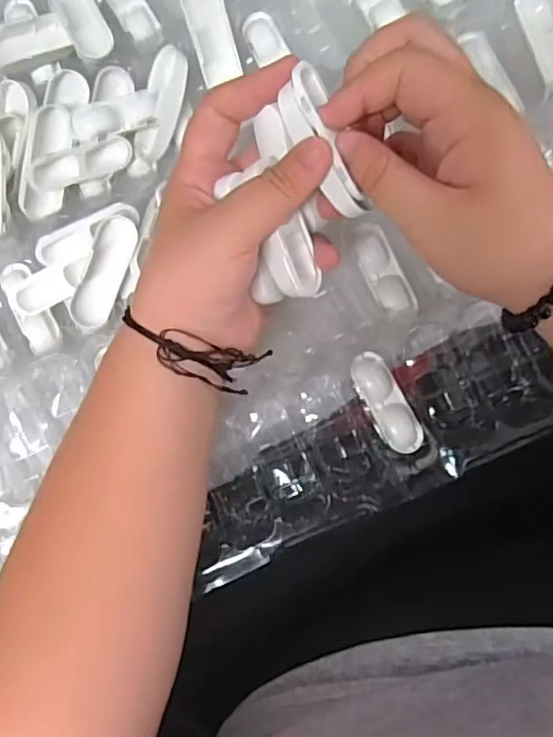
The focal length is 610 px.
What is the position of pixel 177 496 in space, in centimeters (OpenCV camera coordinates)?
(-4.6, 5.9, 28.3)

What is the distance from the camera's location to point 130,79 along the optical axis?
1.184 ft

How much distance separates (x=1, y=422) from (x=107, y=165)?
165 mm

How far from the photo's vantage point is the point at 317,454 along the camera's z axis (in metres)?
0.37

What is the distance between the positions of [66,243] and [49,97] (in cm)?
8.5

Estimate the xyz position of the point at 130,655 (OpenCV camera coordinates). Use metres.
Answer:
(-0.063, 0.123, 0.262)

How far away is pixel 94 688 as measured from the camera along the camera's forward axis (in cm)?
25.2

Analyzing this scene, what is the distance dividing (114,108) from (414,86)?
186mm

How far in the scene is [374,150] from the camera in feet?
0.85

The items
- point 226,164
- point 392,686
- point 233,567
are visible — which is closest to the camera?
point 392,686

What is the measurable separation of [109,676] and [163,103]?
0.983 feet

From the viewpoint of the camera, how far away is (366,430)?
0.36 meters

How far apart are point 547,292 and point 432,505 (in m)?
0.16

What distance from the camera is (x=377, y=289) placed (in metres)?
0.36

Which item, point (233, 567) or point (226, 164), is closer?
point (226, 164)

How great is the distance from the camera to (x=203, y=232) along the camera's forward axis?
25.8 centimetres

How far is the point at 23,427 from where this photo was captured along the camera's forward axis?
1.181 feet

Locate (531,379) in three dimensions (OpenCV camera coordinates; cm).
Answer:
(14.5, 0.6, 35.6)

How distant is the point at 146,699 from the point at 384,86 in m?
0.28

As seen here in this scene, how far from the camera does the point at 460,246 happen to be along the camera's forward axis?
0.26m

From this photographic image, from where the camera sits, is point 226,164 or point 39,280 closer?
point 226,164

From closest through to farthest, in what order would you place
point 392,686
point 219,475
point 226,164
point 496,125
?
point 496,125
point 392,686
point 226,164
point 219,475

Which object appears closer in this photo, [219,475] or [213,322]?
[213,322]
